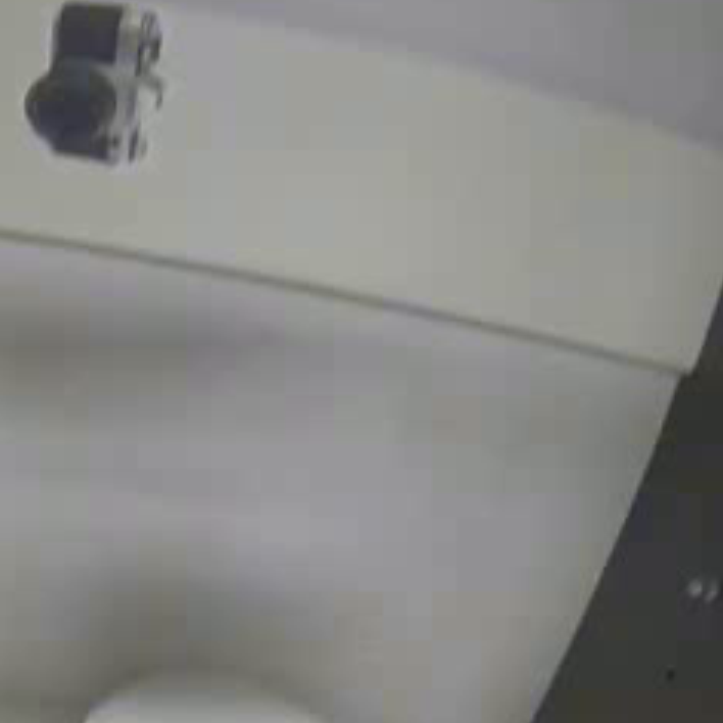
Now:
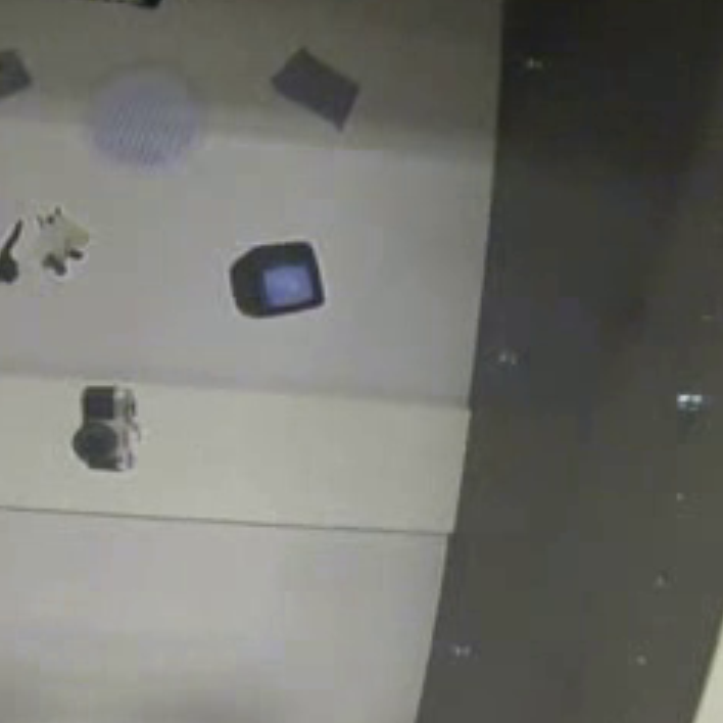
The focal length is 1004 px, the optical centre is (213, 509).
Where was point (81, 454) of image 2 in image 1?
[43, 126]
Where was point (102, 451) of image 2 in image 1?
[85, 123]
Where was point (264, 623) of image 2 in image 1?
[340, 487]
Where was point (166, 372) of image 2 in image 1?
out of view
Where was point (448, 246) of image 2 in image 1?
out of view
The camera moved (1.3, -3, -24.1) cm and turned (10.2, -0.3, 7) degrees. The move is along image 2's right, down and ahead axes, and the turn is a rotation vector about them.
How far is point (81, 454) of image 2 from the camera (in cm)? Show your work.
Same point in image 1: (43, 126)
Lens distortion: too large to triangulate
Estimated depth ≈ 49.6 cm
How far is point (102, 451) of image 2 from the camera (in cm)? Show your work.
Same point in image 1: (85, 123)
Lens distortion: too large to triangulate
Estimated depth ≈ 49.7 cm
